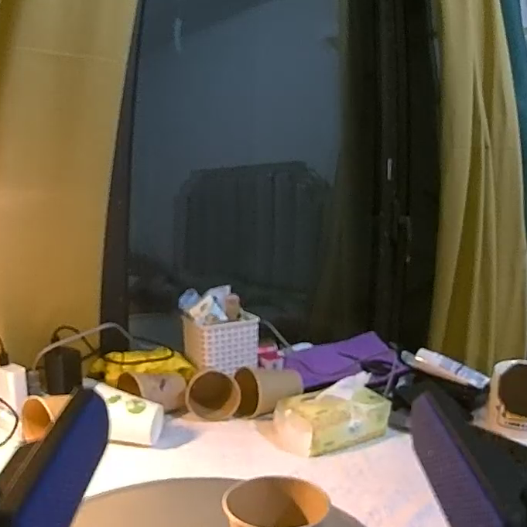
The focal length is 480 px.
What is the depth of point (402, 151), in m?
1.263
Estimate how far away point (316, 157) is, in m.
1.180
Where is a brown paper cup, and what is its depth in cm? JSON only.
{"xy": [274, 516], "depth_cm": 32.5}
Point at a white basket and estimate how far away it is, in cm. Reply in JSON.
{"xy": [227, 348], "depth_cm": 71.1}
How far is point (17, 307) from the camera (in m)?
0.576
